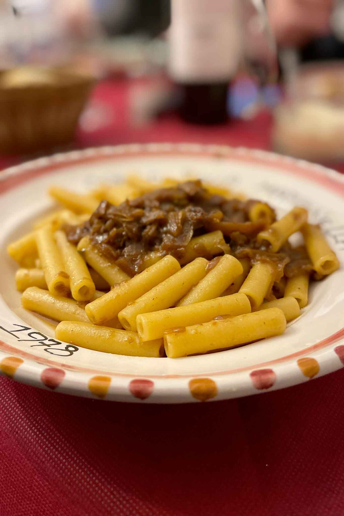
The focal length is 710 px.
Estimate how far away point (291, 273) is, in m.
0.347
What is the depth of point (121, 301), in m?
0.321
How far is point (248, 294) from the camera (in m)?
0.322
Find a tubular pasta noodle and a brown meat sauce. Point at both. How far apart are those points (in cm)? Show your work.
Tubular pasta noodle: pixel (224, 333), depth ~ 29.7 cm
Brown meat sauce: pixel (178, 227), depth ~ 35.0 cm
Gap across the image ~ 5.0 cm
Depth gap = 35.0 - 29.7 = 5.3 cm
Straight-line distance = sqrt(gap across the image**2 + depth gap**2) = sqrt(5.0**2 + 5.3**2) = 7.3 cm
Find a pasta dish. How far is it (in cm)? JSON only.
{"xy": [167, 269], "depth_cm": 33.4}
